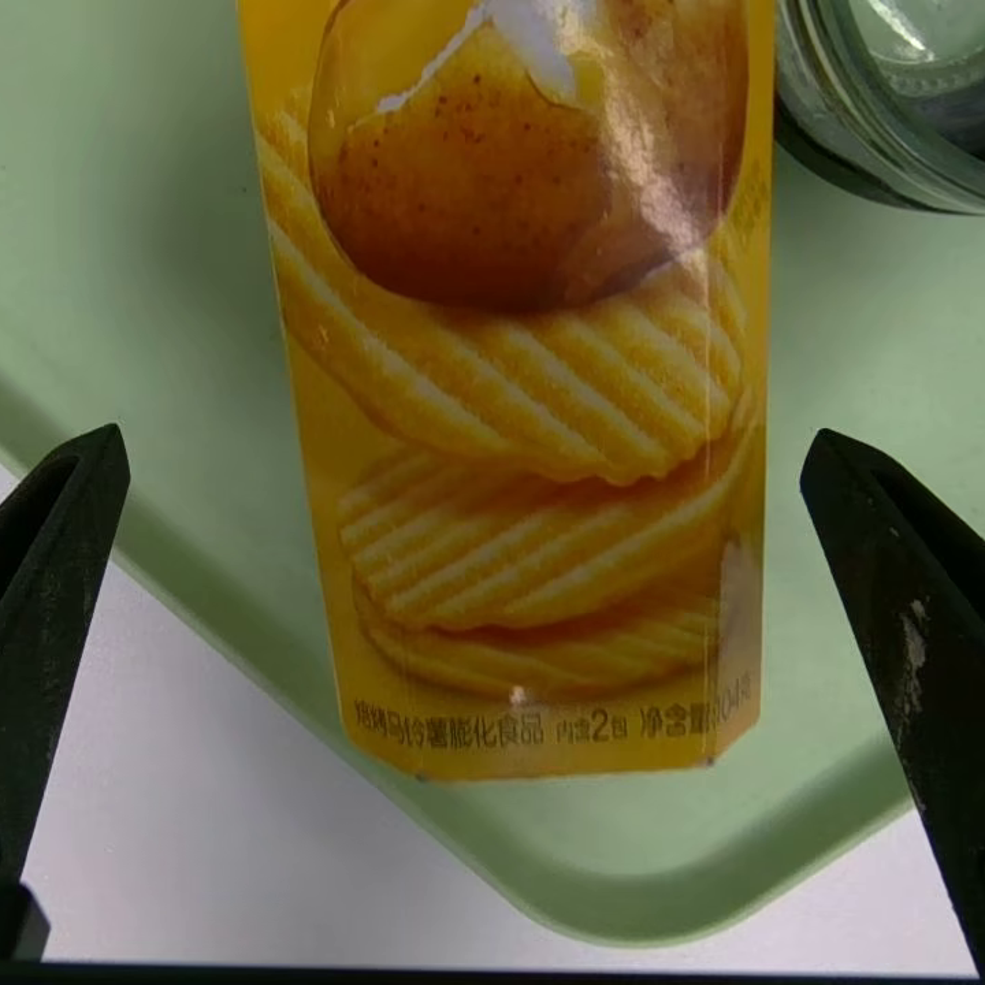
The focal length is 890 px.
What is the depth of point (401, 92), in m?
0.10
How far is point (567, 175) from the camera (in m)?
0.10
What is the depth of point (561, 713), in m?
0.12
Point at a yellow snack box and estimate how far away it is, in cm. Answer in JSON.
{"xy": [515, 145], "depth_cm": 9.5}
